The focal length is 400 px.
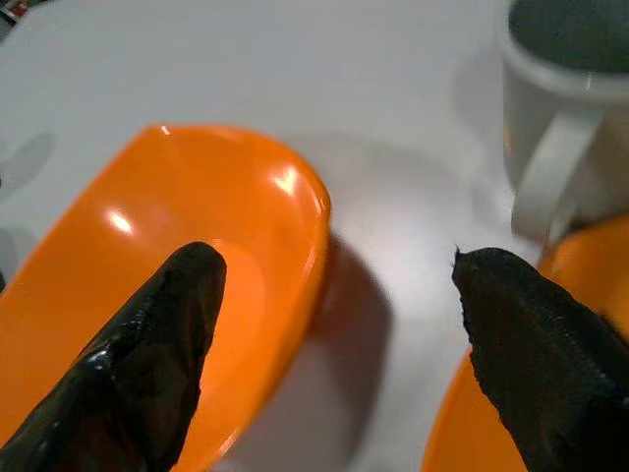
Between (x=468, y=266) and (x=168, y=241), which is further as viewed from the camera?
(x=168, y=241)

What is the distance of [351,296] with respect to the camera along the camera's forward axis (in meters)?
0.200

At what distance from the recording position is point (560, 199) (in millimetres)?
127

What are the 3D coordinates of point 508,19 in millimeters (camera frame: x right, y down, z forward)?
(72, -79, 146)

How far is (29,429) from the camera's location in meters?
0.053

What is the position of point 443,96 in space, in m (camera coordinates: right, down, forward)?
(0.077, -0.082, 0.236)

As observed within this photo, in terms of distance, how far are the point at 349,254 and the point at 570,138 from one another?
114mm

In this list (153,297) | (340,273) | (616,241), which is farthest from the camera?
(340,273)

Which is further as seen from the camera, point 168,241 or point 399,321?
point 168,241

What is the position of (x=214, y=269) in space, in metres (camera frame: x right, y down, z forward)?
(-0.023, 0.009, 0.093)

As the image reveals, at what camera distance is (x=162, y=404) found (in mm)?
66

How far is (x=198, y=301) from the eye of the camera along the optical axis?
81 mm

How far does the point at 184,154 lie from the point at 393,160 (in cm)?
12.5

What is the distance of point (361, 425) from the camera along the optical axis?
0.556 ft

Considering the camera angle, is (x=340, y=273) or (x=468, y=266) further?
(x=340, y=273)

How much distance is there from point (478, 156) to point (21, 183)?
45.5 cm

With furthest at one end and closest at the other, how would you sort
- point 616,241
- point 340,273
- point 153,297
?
point 340,273 > point 616,241 > point 153,297

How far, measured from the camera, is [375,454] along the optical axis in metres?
0.162

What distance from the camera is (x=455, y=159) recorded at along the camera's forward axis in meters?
0.212

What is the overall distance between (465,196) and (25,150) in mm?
496

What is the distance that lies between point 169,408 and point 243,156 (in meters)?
0.170

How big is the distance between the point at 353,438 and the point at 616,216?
0.453 feet

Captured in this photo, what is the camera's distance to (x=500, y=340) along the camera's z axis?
0.080 m
